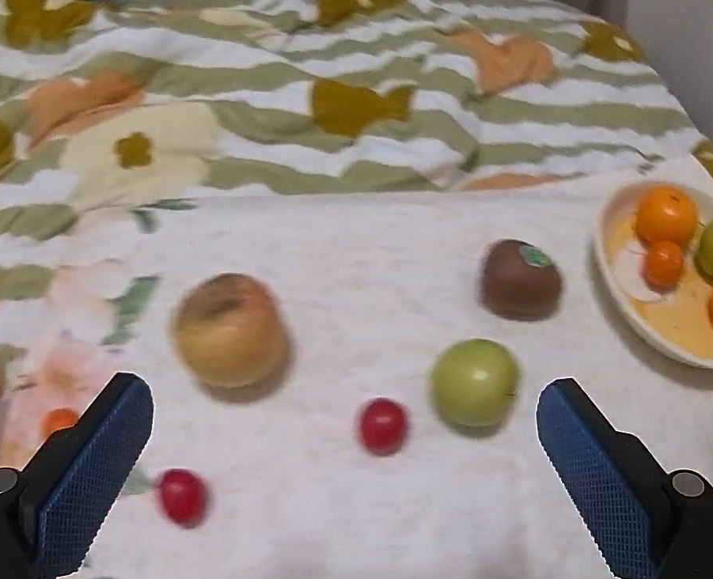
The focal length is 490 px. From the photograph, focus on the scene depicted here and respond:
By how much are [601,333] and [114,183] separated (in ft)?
2.27

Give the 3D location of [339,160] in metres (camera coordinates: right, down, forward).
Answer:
(-0.026, -0.191, 0.704)

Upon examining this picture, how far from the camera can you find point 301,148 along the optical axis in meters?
0.73

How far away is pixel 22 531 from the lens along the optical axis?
58mm

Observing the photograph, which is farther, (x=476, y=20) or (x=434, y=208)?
(x=476, y=20)

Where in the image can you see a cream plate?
[612, 242]

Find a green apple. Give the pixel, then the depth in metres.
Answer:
(472, 381), 0.272 metres

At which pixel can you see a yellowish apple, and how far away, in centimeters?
(230, 330), 27.6 centimeters

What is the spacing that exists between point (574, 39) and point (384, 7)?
44.7 centimetres

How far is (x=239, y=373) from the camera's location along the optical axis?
11.18 inches

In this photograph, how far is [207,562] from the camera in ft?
0.82

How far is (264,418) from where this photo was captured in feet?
1.00

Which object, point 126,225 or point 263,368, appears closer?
point 263,368

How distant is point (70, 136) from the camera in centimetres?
71.5

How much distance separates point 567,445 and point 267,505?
224 millimetres

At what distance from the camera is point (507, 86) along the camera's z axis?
83.8cm

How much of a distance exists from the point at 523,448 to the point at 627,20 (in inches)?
55.53

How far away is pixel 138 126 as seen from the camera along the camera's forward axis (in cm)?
71.3

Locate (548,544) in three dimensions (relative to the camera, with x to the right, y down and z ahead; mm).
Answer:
(115, 157, 251)

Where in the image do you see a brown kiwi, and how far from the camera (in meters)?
(521,278), 0.322 meters

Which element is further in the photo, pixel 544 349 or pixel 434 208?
pixel 434 208
